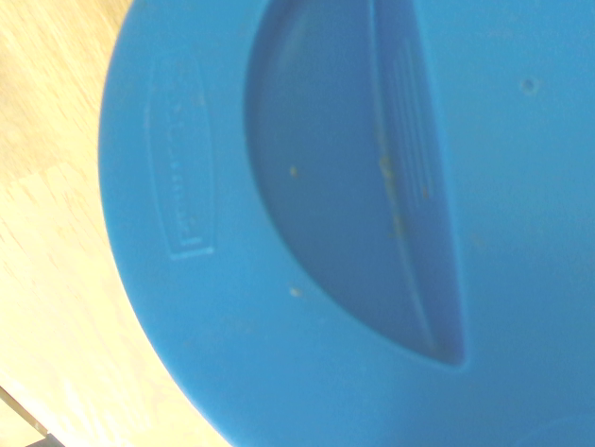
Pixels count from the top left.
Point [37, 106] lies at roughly 326 mm from the camera.
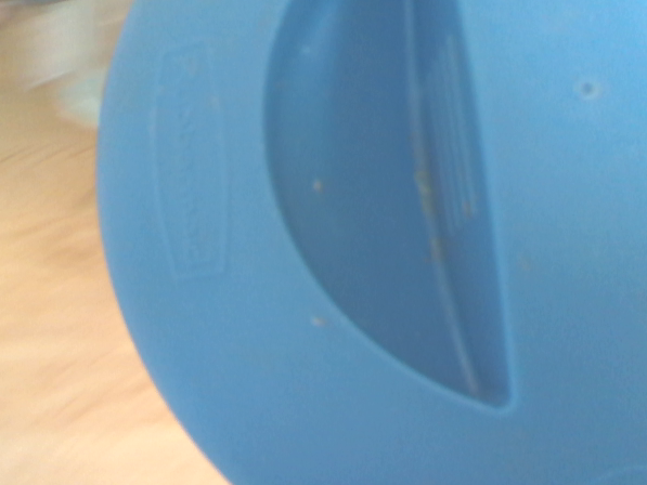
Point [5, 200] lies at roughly 443 mm from the camera.
